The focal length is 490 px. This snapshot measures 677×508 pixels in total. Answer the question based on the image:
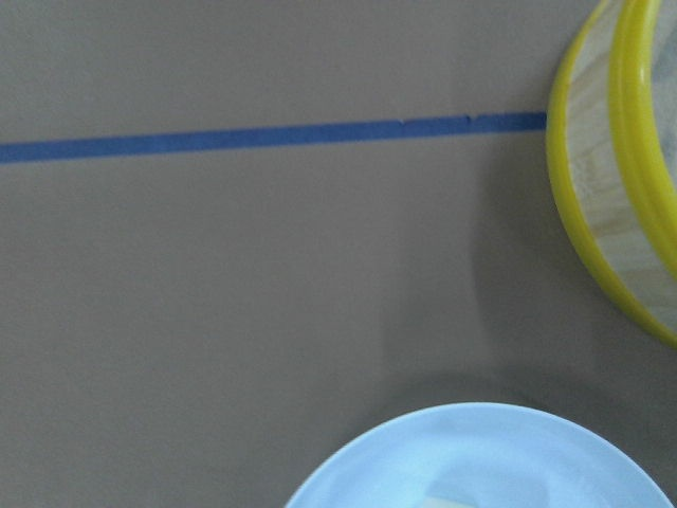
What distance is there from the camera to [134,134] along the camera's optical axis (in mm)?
243

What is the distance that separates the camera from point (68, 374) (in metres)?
0.23

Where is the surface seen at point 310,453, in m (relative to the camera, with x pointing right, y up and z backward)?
(-0.013, -0.092, -0.228)

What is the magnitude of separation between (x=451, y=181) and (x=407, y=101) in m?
0.05

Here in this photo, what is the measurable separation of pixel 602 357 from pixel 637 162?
9.9cm

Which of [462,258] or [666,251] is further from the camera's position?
[462,258]

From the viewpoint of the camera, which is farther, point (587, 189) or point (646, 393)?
point (646, 393)

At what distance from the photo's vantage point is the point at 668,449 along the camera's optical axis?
0.747ft

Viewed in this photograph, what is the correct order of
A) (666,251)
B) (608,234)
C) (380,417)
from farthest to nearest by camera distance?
1. (380,417)
2. (608,234)
3. (666,251)

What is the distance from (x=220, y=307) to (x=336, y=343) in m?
0.06

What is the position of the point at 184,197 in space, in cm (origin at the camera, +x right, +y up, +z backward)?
(-7.5, 2.9, -24.0)

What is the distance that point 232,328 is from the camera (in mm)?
234

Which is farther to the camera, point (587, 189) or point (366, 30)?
point (366, 30)

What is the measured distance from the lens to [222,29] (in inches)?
9.79

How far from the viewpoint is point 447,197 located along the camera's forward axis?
0.24 metres

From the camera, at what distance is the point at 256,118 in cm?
24.4

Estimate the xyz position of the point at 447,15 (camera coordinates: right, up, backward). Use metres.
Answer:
(0.055, 0.122, -0.248)

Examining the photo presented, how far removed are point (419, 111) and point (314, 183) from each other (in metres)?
0.06

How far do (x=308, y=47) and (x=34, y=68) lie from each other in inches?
5.49

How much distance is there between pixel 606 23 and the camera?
0.20 m

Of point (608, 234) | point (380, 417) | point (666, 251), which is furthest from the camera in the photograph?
point (380, 417)

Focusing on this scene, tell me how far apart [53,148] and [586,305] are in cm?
27.1

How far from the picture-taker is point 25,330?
0.23 meters
